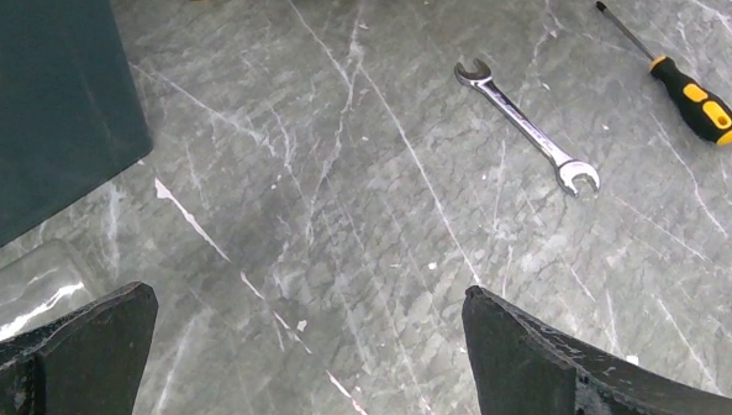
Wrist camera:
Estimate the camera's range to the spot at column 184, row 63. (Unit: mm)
502 millimetres.

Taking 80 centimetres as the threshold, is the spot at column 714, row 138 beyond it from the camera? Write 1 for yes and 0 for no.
0

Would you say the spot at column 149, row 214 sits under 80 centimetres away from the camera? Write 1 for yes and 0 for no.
1

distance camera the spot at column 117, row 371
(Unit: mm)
117 millimetres.

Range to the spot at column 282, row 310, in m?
0.390 metres.

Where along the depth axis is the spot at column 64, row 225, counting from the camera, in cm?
40.7 centimetres.

